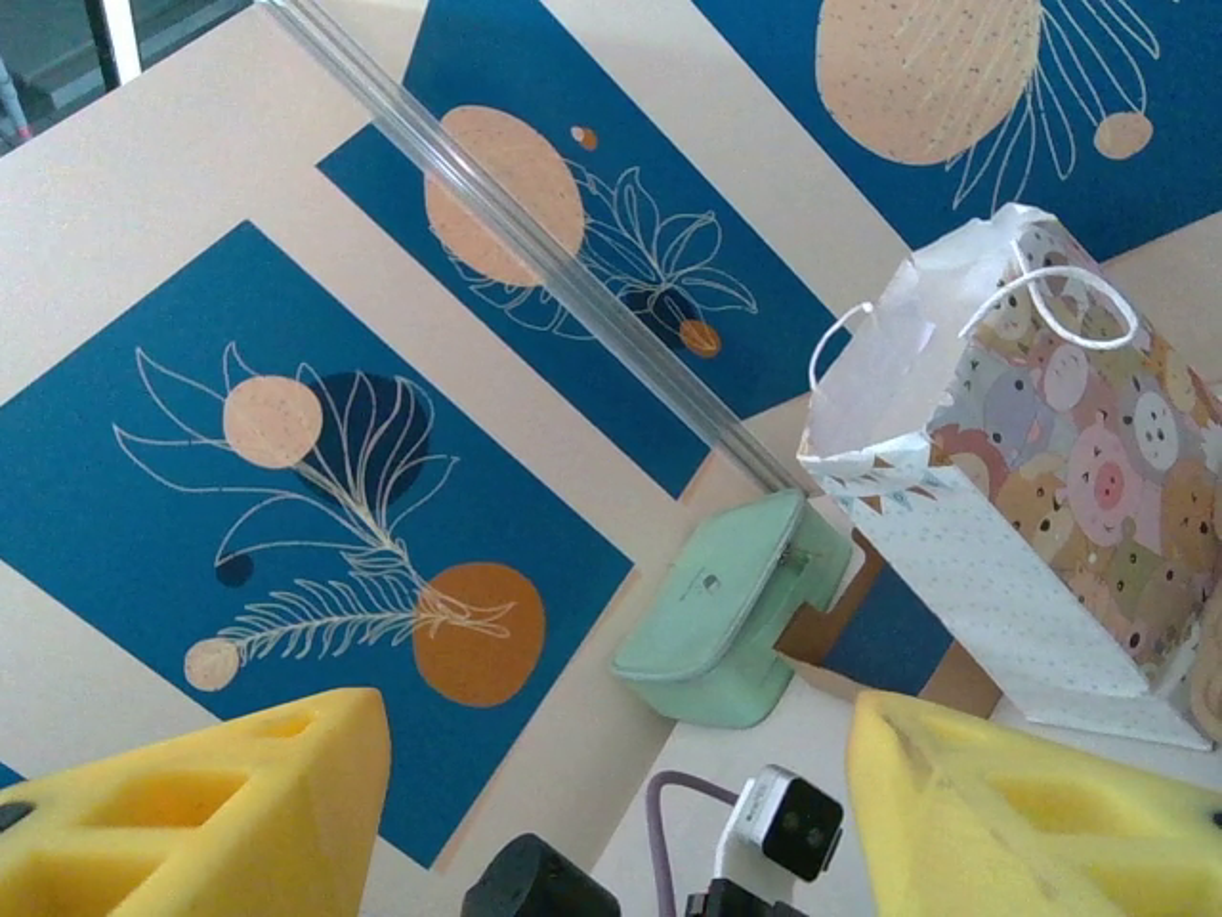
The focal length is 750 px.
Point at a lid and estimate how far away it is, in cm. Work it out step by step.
Location: (722, 568)
Endpoints: (655, 678), (770, 495)
Span in pixels = √((770 - 655)² + (678 - 495)²) = 216 px
Actual span ≈ 25.3 cm
Distance from the camera = focal length × actual span / span in pixels = 750 × 25.3 / 216 = 87.8 cm
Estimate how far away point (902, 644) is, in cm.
66.1
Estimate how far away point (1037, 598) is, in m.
0.402
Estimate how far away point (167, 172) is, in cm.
81.0
